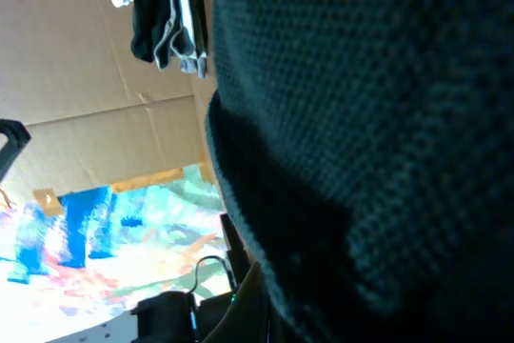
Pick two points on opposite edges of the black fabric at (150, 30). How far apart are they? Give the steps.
Real size: about 4.0 cm
Edges: (133, 29), (163, 31)
Size in the image = sqrt((163 - 133)^2 + (31 - 29)^2) = 30 px
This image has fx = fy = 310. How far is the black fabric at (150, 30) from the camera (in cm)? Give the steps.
Distance = focal length * real size / size in the image = 310 * 4.0 / 30 = 41.3 cm
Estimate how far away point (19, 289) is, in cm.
98.8
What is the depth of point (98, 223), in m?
0.969
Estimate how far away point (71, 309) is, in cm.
108.5
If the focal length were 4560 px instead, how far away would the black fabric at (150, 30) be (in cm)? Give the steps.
Distance = focal length * real size / size in the image = 4560 * 4.0 / 30 = 608.0 cm
